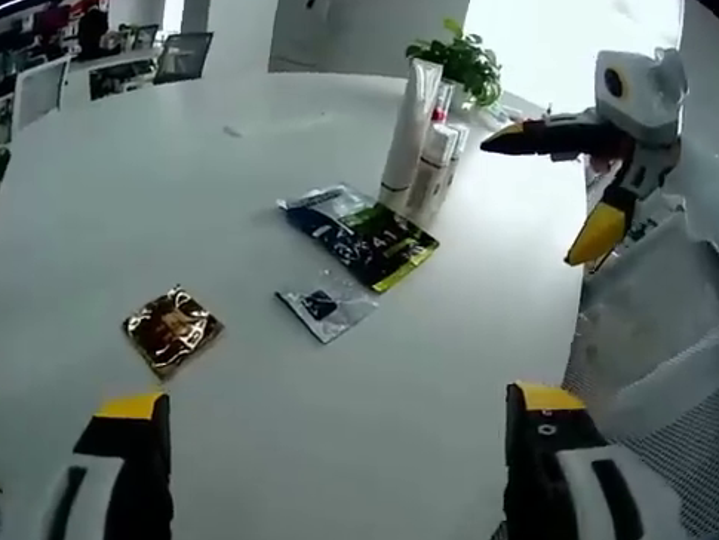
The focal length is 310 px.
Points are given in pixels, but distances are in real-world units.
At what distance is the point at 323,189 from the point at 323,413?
0.914 feet

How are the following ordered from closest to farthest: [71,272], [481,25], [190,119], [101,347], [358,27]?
[101,347] → [71,272] → [190,119] → [481,25] → [358,27]

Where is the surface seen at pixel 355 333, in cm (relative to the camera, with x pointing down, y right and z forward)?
(4.9, -0.3, 24.1)

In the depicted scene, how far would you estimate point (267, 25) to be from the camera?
2.231 meters

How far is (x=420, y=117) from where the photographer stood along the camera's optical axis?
0.989ft

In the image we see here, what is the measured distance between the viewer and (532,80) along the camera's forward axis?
1.877 m

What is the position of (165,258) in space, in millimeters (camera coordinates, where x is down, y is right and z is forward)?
(-8, -177, 246)

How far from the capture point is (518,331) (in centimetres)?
27.6

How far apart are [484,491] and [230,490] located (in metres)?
0.160

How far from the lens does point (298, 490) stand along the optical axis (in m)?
0.147

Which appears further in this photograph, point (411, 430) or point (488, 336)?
point (488, 336)

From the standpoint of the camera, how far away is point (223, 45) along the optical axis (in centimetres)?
206.6

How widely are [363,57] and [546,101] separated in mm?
1762

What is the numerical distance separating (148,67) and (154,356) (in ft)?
11.143

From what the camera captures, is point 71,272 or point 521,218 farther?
point 521,218

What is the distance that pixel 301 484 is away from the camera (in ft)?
0.493

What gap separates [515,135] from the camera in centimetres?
24.2

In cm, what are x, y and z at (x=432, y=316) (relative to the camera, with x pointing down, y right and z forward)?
(4.1, 6.4, 26.9)

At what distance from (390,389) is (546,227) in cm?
42.2

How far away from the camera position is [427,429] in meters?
0.192

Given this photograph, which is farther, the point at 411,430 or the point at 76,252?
the point at 76,252

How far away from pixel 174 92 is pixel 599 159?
3.104 feet

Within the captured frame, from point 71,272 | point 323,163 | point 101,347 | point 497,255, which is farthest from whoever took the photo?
point 323,163
